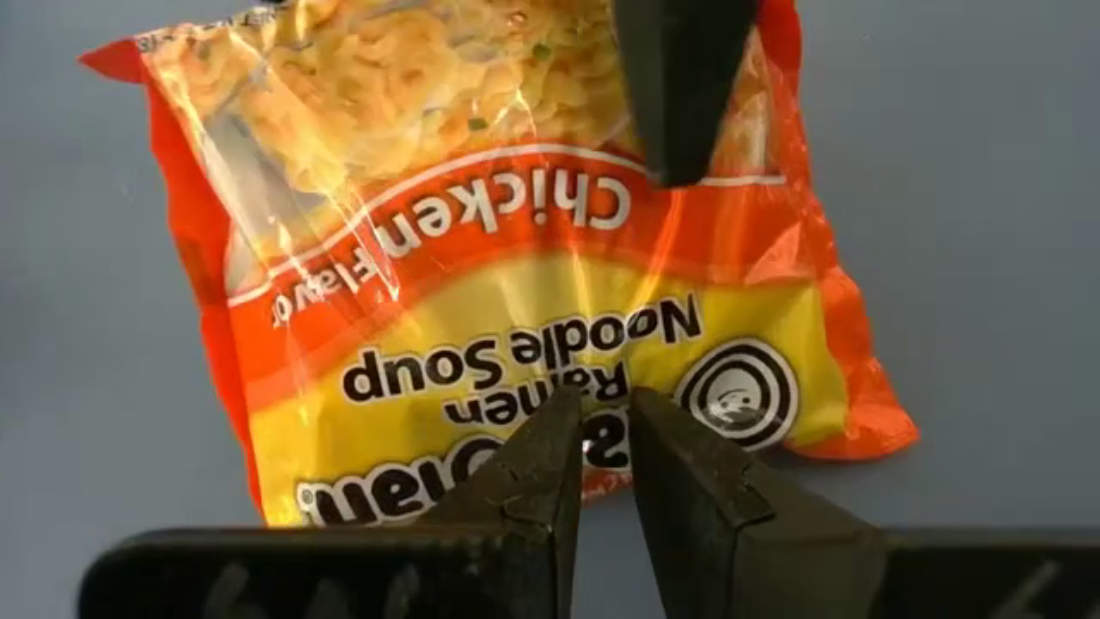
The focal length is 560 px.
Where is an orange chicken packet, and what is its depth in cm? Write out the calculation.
Pixel: (514, 258)
Endpoints: (191, 280), (815, 198)
Size in the image = √((815 - 191)² + (280 - 198)²) = 629 px
True size ≈ 11.1 cm
Depth = focal length · true size / size in the image = 560 · 11.1 / 629 = 9.9 cm
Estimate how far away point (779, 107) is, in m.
0.099
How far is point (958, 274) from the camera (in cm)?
13.5
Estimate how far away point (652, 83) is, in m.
0.075
